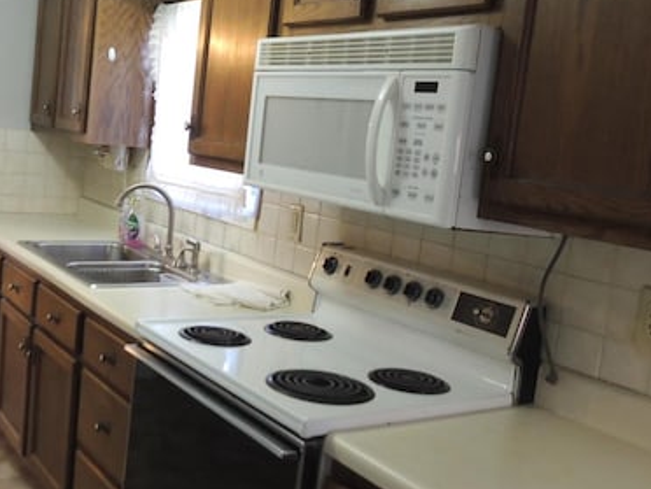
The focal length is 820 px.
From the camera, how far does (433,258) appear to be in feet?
6.90

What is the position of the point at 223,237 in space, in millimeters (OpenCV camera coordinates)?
(-369, -25, 2915)

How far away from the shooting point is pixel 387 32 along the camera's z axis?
1729 millimetres

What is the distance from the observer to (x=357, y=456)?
4.69 feet

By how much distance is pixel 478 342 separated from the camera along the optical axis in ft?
6.09

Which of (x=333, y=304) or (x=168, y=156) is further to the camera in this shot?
(x=168, y=156)

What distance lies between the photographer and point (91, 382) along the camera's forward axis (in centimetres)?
235

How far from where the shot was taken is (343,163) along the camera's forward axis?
5.98 feet

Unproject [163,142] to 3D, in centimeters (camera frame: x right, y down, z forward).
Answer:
(-67, -42, 333)

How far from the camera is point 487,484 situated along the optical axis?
4.49 feet

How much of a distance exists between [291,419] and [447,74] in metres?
0.72

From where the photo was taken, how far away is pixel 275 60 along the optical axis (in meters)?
2.03

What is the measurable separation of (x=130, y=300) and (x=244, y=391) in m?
0.83

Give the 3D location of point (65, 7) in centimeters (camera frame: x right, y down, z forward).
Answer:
(-115, -105, 352)

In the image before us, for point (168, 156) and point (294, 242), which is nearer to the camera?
point (294, 242)

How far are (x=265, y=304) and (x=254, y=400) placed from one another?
87 centimetres

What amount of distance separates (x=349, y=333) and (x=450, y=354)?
0.34 meters

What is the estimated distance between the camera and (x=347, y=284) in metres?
2.19

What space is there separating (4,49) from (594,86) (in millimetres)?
3137

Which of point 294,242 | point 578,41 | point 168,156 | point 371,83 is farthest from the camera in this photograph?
point 168,156

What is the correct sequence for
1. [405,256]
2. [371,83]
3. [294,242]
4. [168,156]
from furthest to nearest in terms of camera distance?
[168,156]
[294,242]
[405,256]
[371,83]

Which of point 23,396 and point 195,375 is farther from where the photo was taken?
point 23,396

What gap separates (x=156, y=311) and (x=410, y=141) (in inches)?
38.0
